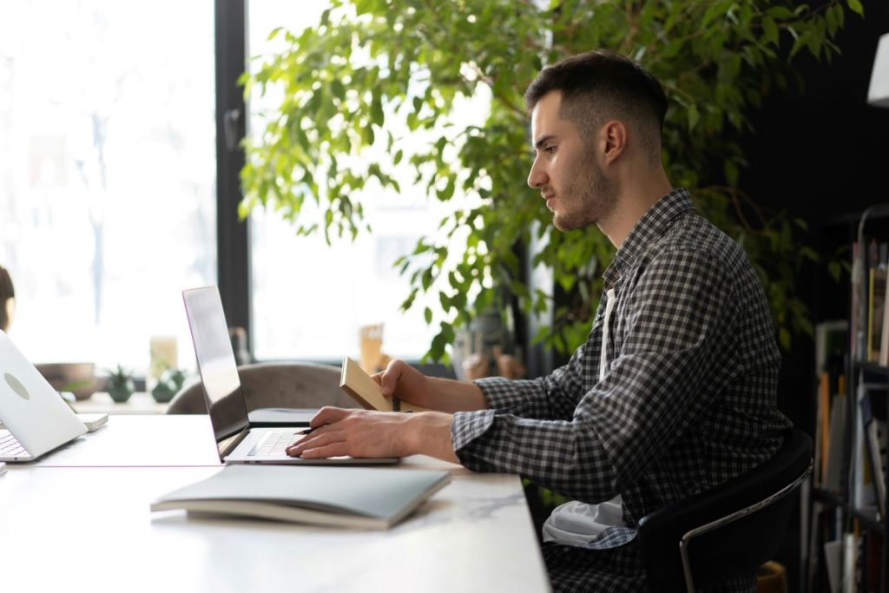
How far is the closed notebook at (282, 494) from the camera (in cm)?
110.0
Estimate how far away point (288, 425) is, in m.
1.491
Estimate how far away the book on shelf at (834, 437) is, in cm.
265.2
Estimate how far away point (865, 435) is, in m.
2.467
